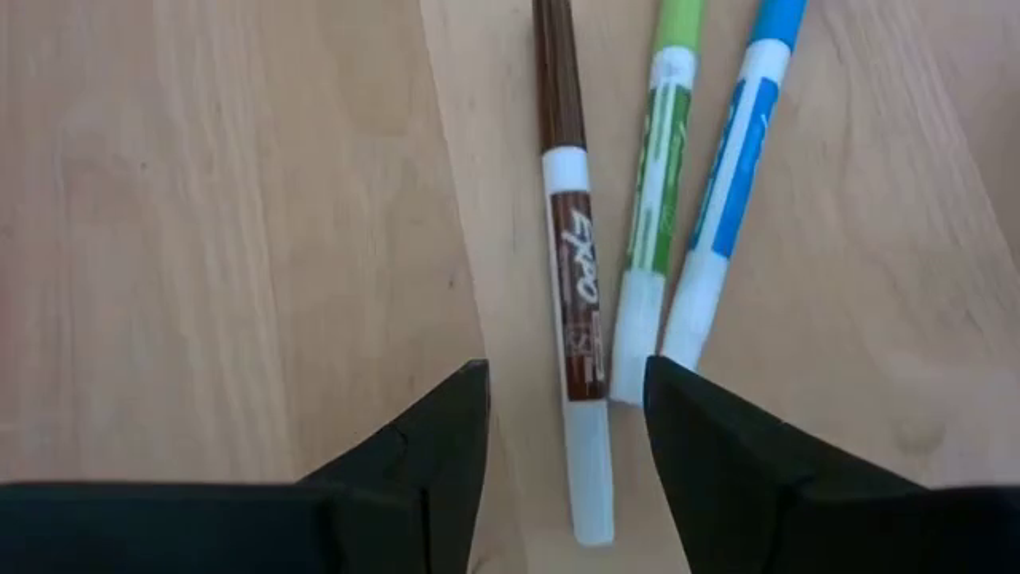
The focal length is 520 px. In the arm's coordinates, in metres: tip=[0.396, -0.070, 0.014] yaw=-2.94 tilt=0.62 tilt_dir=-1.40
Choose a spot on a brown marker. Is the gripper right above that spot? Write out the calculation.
Brown marker: at (561, 114)
Where the gripper would land: (560, 380)
Gap right in the image ≈ 0.001 m
Gap up in the image ≈ 0.065 m
Image right, in the arm's axes = (cos(yaw), sin(yaw)) = (cos(-2.94), sin(-2.94)) = (-0.980, -0.200)
Image up, in the arm's axes = (-sin(yaw), cos(yaw)) = (0.200, -0.980)
Move = gap right × image right + gap up × image up = 0.001 × (-0.980, -0.200) + 0.065 × (0.200, -0.980) = (0.012, -0.064) m
Goal = tip + move = (0.396, -0.070) + (0.012, -0.064) = (0.408, -0.134) m
Distance to move = √(0.012² + (-0.064)²) = 0.065 m
Lined up (within 0.02 m)? 0.065 ≥ 0.02, so no
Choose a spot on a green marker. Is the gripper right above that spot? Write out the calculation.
Green marker: at (674, 64)
Where the gripper would land: (560, 380)
Gap right in the image ≈ 0.030 m
Gap up in the image ≈ 0.080 m
Image right, in the arm's axes = (cos(yaw), sin(yaw)) = (cos(-2.94), sin(-2.94)) = (-0.980, -0.200)
Image up, in the arm's axes = (-sin(yaw), cos(yaw)) = (0.200, -0.980)
Move = gap right × image right + gap up × image up = 0.030 × (-0.980, -0.200) + 0.080 × (0.200, -0.980) = (-0.013, -0.084) m
Goal = tip + move = (0.396, -0.070) + (-0.013, -0.084) = (0.383, -0.154) m
Distance to move = √((-0.013)² + (-0.084)²) = 0.085 m
Lined up (within 0.02 m)? 0.085 ≥ 0.02, so no
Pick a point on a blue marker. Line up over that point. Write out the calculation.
Blue marker: at (727, 193)
Where the gripper would land: (560, 380)
Gap right in the image ≈ 0.041 m
Gap up in the image ≈ 0.045 m
Image right, in the arm's axes = (cos(yaw), sin(yaw)) = (cos(-2.94), sin(-2.94)) = (-0.980, -0.200)
Image up, in the arm's axes = (-sin(yaw), cos(yaw)) = (0.200, -0.980)
Move = gap right × image right + gap up × image up = 0.041 × (-0.980, -0.200) + 0.045 × (0.200, -0.980) = (-0.031, -0.052) m
Goal = tip + move = (0.396, -0.070) + (-0.031, -0.052) = (0.365, -0.122) m
Distance to move = √((-0.031)² + (-0.052)²) = 0.061 m
Already lined up (within 0.02 m)? 0.061 ≥ 0.02, so no
